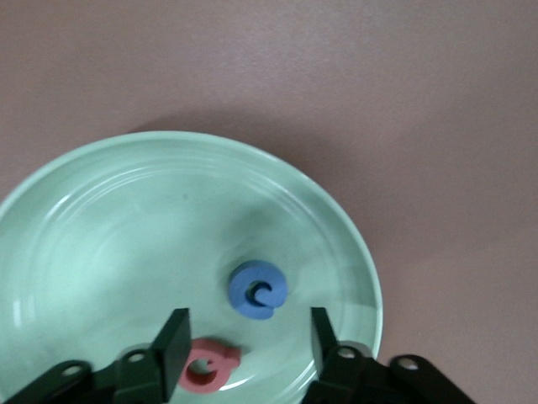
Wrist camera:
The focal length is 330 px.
Checking alignment with the red letter near <208, 368>: does the arm go left or right? Format: JSON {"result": "left"}
what is distance of the blue letter near <259, 290> to the camera
Give it in inches. Format: JSON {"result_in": 7}
Aligning with the green plate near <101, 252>. Lateral correction? Vertical correction in inches? Format: JSON Count right and up as positive. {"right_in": -3, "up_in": 1}
